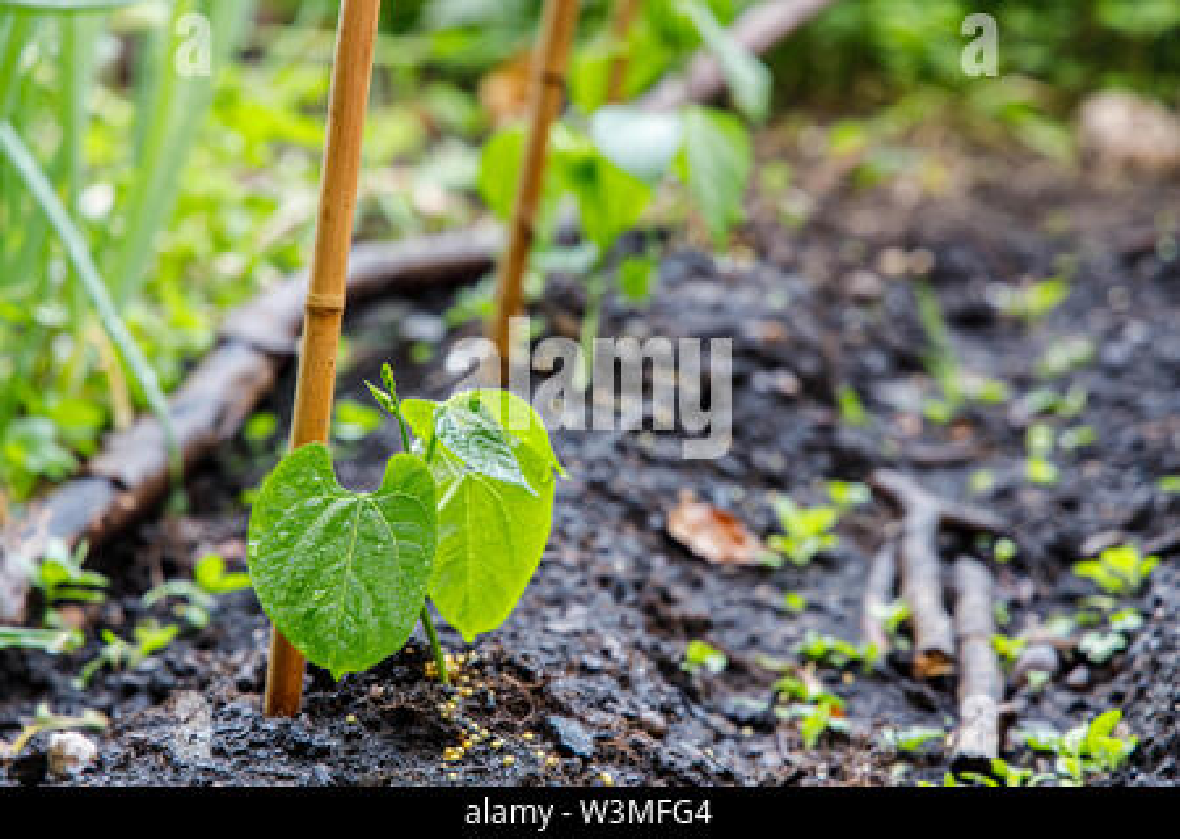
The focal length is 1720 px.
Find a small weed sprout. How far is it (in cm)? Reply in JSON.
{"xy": [1086, 748], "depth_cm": 66.6}
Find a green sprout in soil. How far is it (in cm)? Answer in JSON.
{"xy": [407, 530], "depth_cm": 56.6}
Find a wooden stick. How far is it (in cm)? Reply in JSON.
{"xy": [976, 669], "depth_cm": 73.9}
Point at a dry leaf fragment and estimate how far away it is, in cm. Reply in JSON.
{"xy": [714, 533], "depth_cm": 84.6}
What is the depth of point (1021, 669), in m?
0.75
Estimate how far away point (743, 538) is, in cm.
85.3
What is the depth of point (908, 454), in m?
0.98
